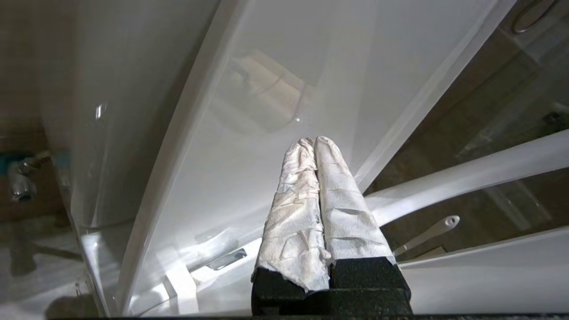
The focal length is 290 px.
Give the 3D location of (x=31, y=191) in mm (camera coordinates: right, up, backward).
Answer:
(-395, -42, -442)

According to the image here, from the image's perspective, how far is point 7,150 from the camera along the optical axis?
1.430 feet

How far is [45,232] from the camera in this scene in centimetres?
59.0

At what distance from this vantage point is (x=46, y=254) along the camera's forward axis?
0.57 m

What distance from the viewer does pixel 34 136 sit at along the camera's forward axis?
43.7 centimetres

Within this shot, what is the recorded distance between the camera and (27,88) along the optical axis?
0.38m

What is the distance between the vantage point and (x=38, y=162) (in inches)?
18.02

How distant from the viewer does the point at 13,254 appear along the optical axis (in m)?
0.55

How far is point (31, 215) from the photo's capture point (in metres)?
0.58

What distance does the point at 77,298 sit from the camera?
21.96 inches
